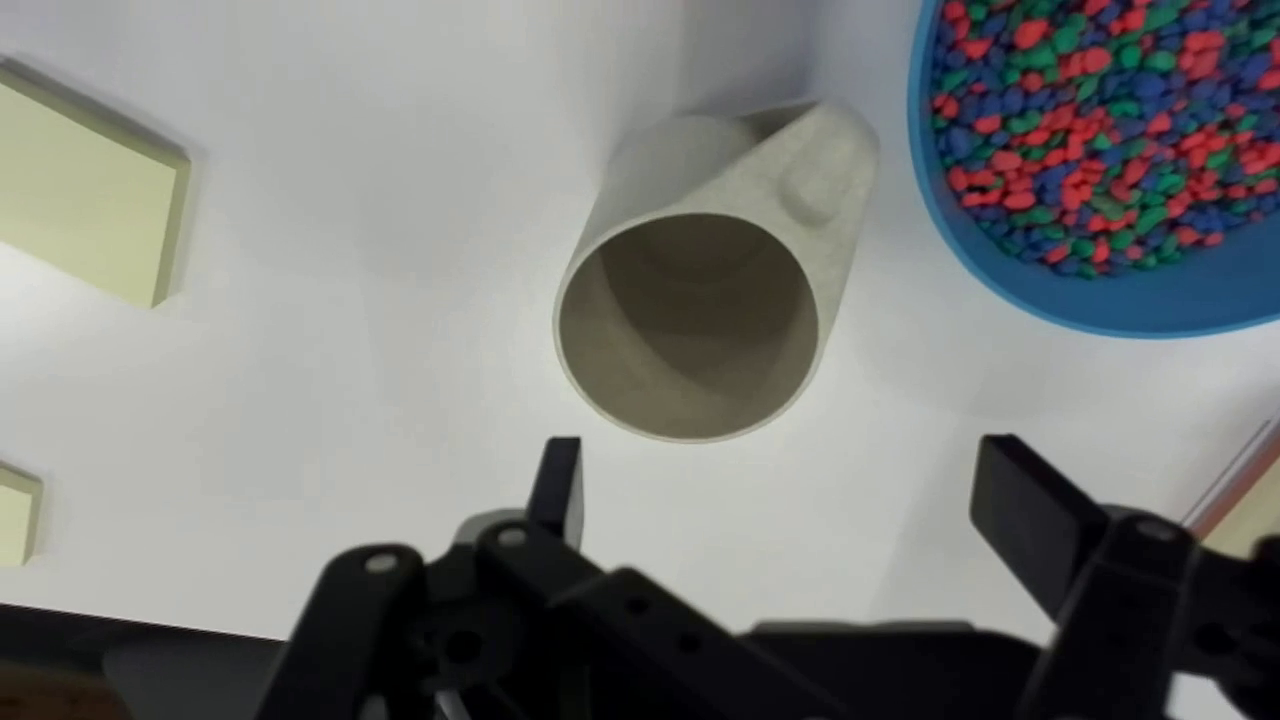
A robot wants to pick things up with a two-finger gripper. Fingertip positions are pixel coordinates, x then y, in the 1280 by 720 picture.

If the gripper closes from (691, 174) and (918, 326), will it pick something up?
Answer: No

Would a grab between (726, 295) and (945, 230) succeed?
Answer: Yes

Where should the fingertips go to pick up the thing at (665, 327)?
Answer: [[595, 164], [847, 298]]

